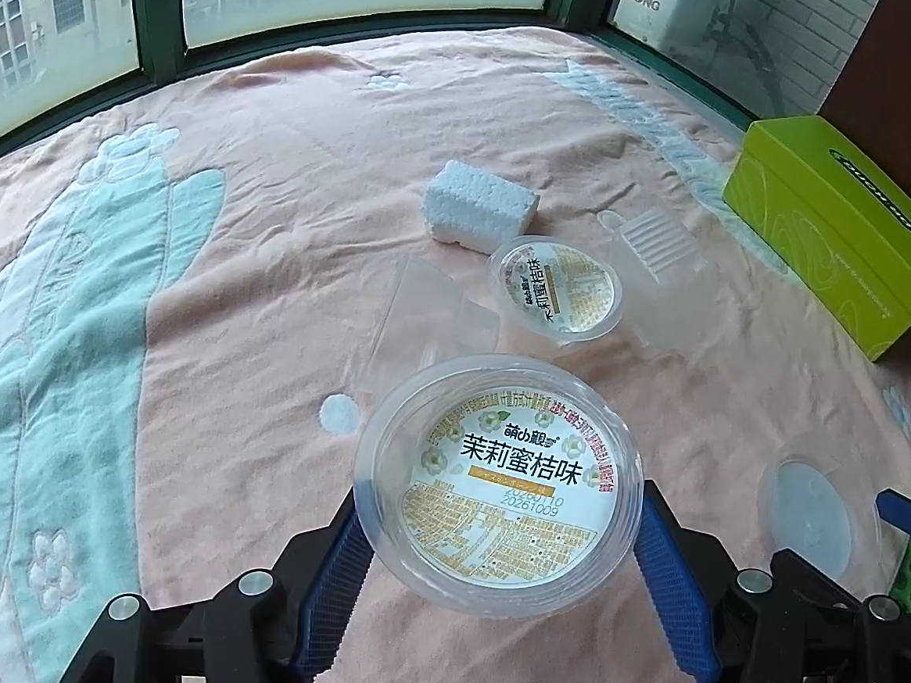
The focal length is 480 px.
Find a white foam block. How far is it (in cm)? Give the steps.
Pixel: (473, 208)
Endpoints: (425, 193), (526, 227)
Size in the image = √((526 - 425)² + (227 - 193)²) = 107 px
Real size ≈ 6.4 cm
Distance from the camera = focal length · real size / size in the image = 480 · 6.4 / 107 = 28.7 cm
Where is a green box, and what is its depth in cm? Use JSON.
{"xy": [869, 253], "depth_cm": 28.1}
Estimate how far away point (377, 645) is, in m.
0.158
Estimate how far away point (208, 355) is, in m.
0.212
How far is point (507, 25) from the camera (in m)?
0.590
